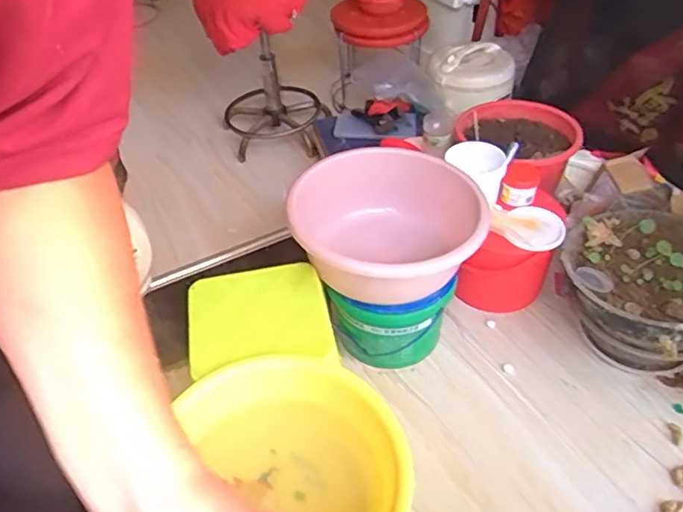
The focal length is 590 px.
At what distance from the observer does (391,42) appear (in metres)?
2.06

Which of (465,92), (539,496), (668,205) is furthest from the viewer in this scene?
(465,92)

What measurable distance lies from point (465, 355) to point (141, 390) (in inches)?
44.42

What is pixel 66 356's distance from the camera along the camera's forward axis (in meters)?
0.24

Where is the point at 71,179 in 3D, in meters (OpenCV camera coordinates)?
(-0.122, -0.034, 0.263)

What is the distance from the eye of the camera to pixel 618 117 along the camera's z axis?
1.67m

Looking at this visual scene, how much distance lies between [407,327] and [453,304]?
0.26 m

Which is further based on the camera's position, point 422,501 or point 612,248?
point 612,248

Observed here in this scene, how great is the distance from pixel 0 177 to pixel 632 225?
1255mm

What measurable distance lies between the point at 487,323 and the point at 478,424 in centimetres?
26.3

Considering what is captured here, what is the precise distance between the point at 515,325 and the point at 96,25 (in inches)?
49.01

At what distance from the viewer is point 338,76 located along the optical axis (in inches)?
84.85

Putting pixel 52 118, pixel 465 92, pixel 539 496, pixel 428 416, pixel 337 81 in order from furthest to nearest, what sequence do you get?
1. pixel 337 81
2. pixel 465 92
3. pixel 428 416
4. pixel 539 496
5. pixel 52 118

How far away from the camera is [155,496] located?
9.23 inches

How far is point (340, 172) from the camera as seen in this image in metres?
1.25

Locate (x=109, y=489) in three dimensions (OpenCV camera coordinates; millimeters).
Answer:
(-94, 94, 237)

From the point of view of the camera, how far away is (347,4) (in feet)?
7.21

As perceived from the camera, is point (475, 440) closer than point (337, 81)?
Yes

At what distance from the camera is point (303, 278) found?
108.2 centimetres

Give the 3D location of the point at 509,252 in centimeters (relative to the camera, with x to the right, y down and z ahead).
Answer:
(35.1, -0.7, 124.4)

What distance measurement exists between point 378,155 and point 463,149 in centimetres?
20.8

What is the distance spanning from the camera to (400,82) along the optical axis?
5.697 feet

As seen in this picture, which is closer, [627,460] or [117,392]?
[117,392]
